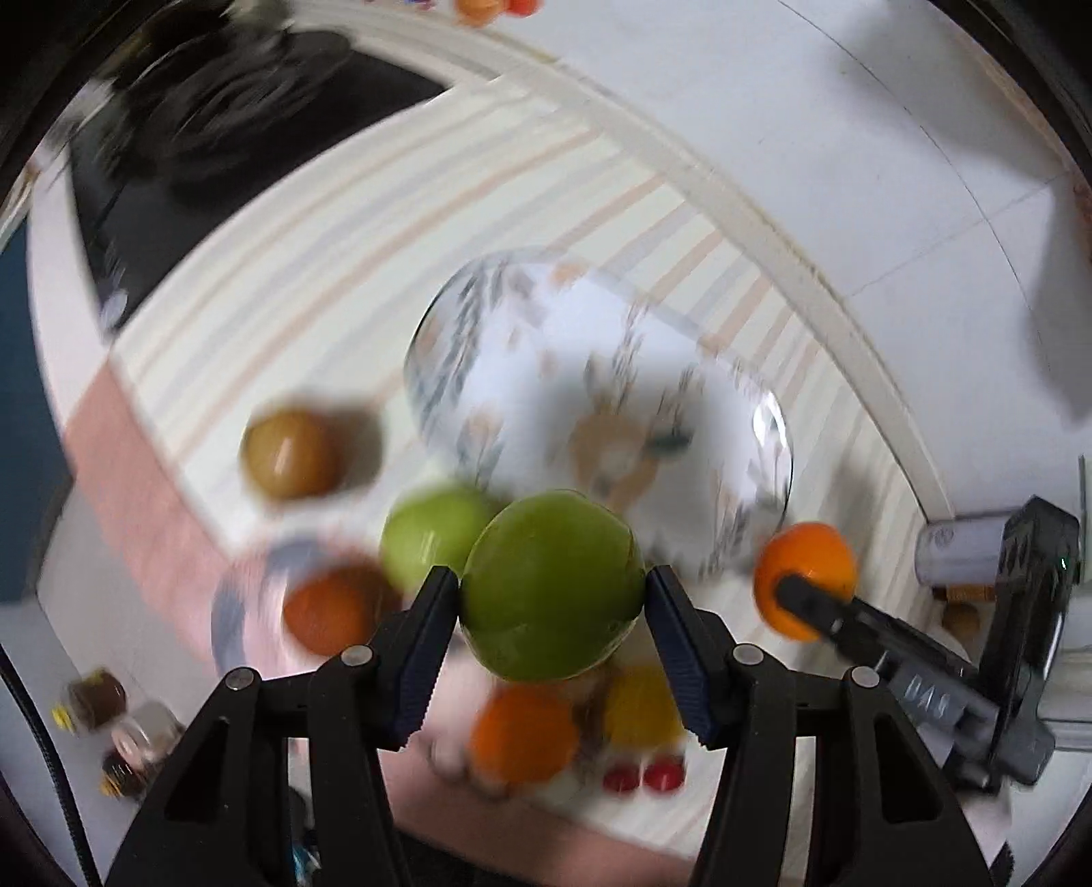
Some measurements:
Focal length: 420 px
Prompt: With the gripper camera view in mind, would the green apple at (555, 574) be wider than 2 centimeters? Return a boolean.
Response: True

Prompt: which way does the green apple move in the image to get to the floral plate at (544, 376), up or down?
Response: Up

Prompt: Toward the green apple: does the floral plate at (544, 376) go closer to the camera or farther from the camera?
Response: Closer

